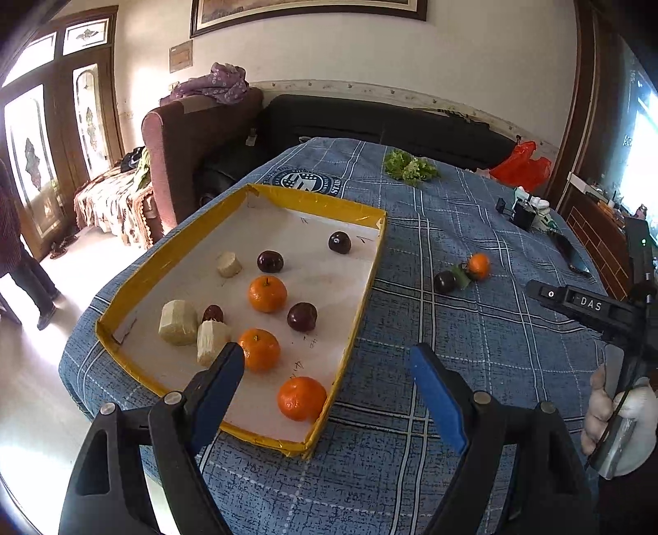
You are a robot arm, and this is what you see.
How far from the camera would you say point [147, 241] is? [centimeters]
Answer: 136.8 cm.
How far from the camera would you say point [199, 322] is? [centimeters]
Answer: 22.4 cm.
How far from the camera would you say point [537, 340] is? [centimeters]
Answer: 23.6 cm.
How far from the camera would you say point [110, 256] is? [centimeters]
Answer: 136.5 cm.
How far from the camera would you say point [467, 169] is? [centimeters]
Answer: 130.1 cm.
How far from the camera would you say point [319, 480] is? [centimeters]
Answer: 13.4 cm.
